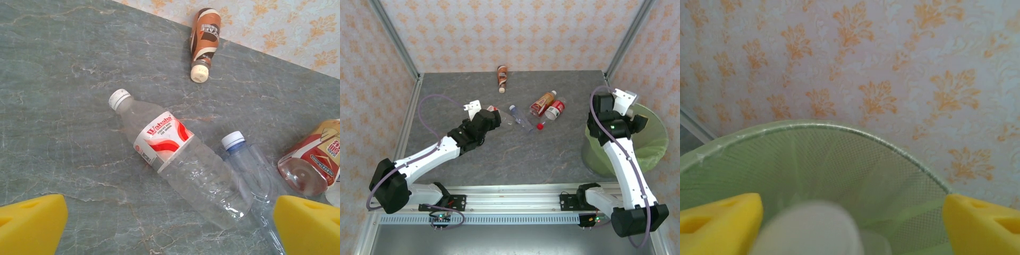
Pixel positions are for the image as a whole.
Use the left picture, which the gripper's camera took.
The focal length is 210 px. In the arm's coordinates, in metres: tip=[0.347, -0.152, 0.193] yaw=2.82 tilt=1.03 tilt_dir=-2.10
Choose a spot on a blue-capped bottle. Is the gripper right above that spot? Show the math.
Blue-capped bottle: pixel (249, 167)
Where the gripper would land: (123, 235)
Error right in the picture ~ 0.185 m
Error up in the picture ~ 0.099 m
Picture right, in the arm's axes = (cos(yaw), sin(yaw)) = (cos(2.82), sin(2.82)) = (-0.949, 0.316)
Picture up, in the arm's axes = (-sin(yaw), cos(yaw)) = (-0.316, -0.949)
Move = error right * picture right + error up * picture up = 0.185 * (-0.949, 0.316) + 0.099 * (-0.316, -0.949) = (-0.207, -0.035) m
New position = tip + move = (0.347, -0.152) + (-0.207, -0.035) = (0.140, -0.187) m
Distance to move = sqrt((-0.207)**2 + (-0.035)**2) = 0.210 m
Lined up (within 0.02 m)? 0.210 >= 0.02, so no
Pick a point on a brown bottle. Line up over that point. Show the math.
Brown bottle: pixel (205, 37)
Where the gripper would land: (123, 235)
Error right in the picture ~ 0.115 m
Error up in the picture ~ 0.333 m
Picture right, in the arm's axes = (cos(yaw), sin(yaw)) = (cos(2.82), sin(2.82)) = (-0.949, 0.316)
Picture up, in the arm's axes = (-sin(yaw), cos(yaw)) = (-0.316, -0.949)
Move = error right * picture right + error up * picture up = 0.115 * (-0.949, 0.316) + 0.333 * (-0.316, -0.949) = (-0.214, -0.280) m
New position = tip + move = (0.347, -0.152) + (-0.214, -0.280) = (0.133, -0.432) m
Distance to move = sqrt((-0.214)**2 + (-0.280)**2) = 0.352 m
Lined up to begin with (within 0.02 m)? 0.352 >= 0.02, so no
